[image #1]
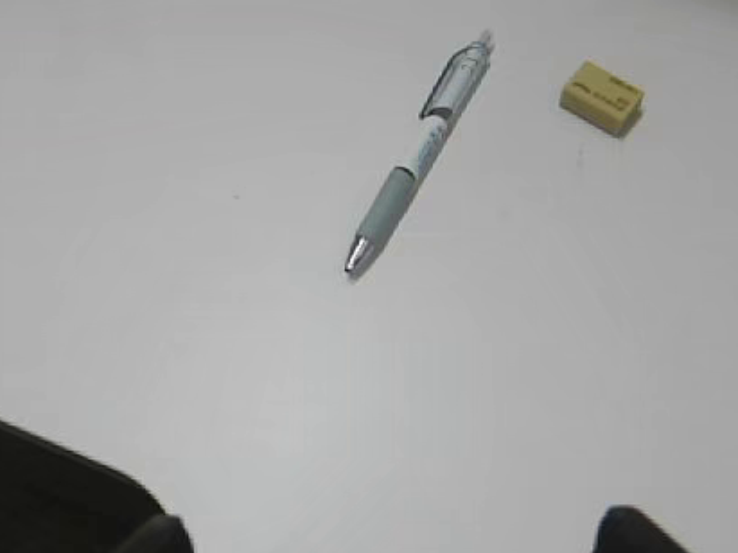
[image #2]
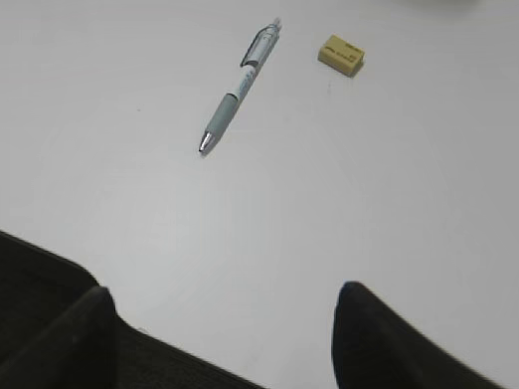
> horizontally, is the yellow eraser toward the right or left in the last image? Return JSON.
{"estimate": "right"}
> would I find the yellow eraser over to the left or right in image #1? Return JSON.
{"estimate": "right"}
